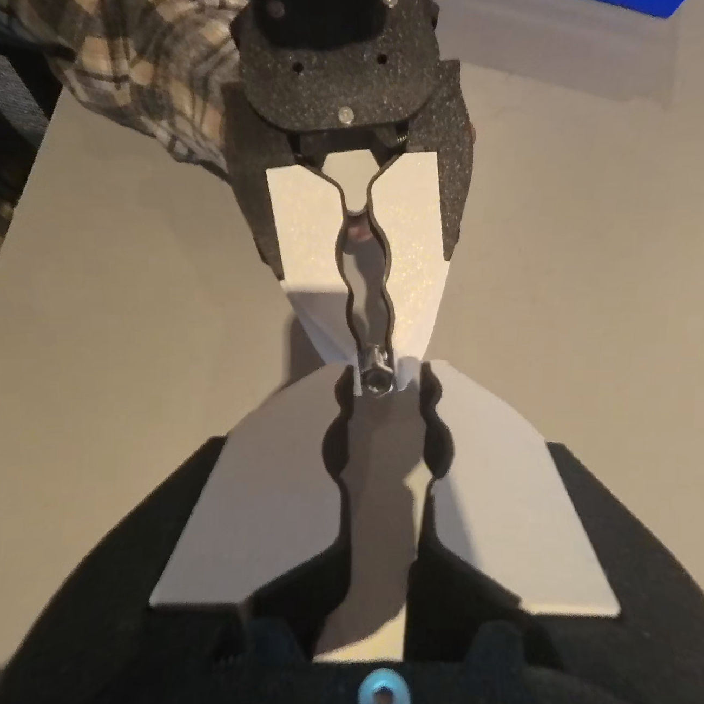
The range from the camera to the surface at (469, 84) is 13.1 in.
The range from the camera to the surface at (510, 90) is 13.1 in.
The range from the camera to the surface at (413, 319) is 6.8 in.
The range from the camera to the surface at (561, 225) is 12.0 in.
